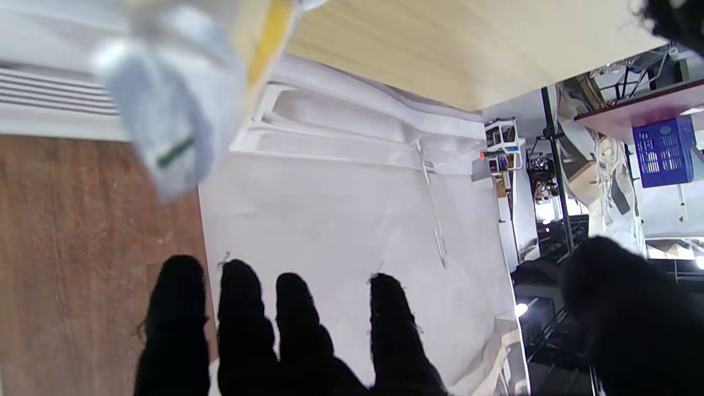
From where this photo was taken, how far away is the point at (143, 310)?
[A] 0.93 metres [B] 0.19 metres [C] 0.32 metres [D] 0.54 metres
C
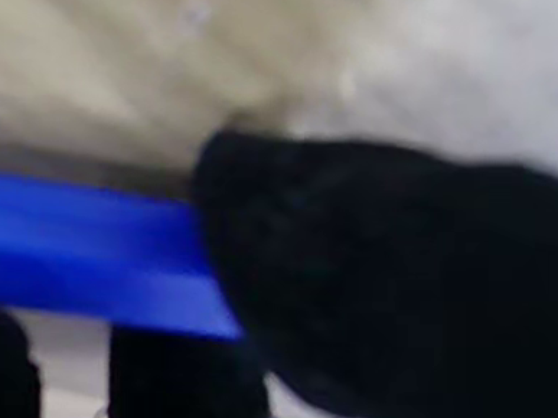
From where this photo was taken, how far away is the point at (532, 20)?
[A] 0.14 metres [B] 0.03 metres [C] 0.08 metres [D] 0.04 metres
C
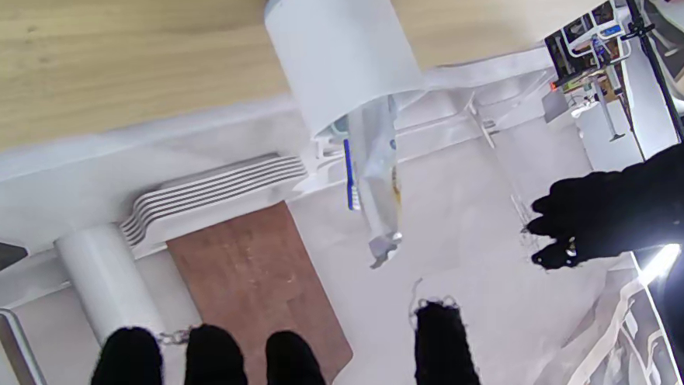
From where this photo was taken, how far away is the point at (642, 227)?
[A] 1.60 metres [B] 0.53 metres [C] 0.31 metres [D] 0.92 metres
C
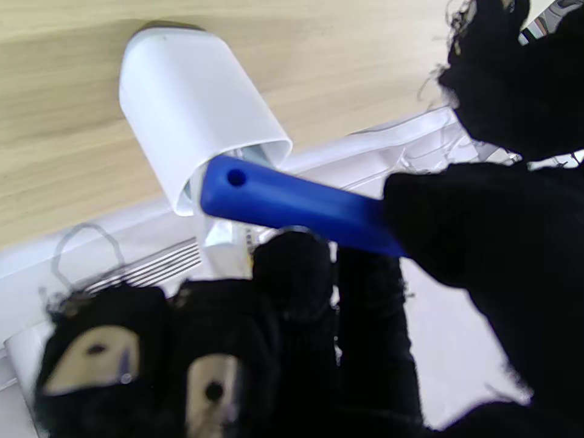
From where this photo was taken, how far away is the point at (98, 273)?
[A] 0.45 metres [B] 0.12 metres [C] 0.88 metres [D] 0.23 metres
A
